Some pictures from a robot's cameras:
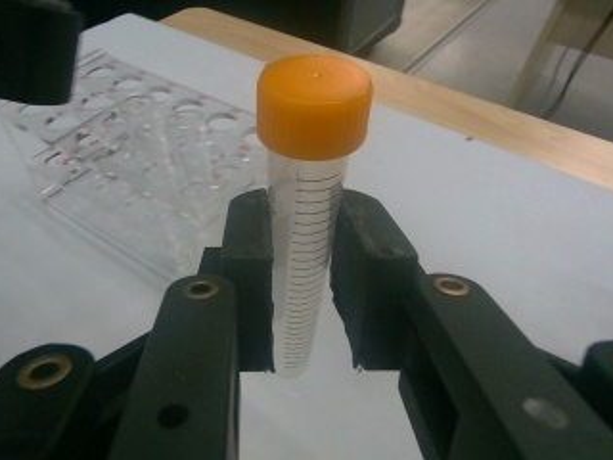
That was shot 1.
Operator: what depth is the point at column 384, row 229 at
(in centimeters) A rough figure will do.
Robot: 8
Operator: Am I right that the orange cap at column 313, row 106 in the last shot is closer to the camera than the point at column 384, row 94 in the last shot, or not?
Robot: Yes.
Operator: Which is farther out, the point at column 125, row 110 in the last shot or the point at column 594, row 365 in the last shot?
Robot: point at column 125, row 110 in the last shot
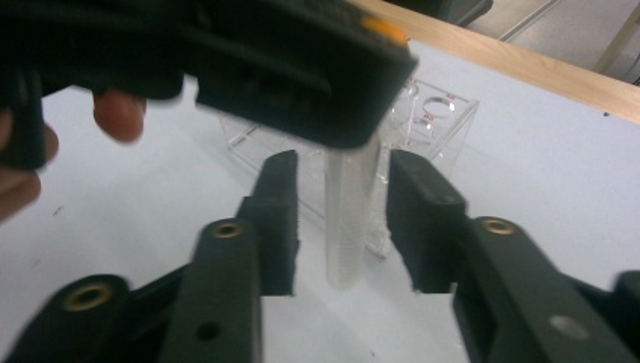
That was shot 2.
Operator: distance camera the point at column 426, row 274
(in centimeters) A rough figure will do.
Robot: 8
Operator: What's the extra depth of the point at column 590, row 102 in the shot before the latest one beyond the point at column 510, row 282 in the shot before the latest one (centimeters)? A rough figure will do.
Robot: 151
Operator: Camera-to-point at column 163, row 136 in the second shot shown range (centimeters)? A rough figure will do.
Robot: 28
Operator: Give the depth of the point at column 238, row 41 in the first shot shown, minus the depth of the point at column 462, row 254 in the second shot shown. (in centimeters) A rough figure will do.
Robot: 41
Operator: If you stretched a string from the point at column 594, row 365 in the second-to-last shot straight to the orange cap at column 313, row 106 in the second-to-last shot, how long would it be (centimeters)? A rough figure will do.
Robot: 6
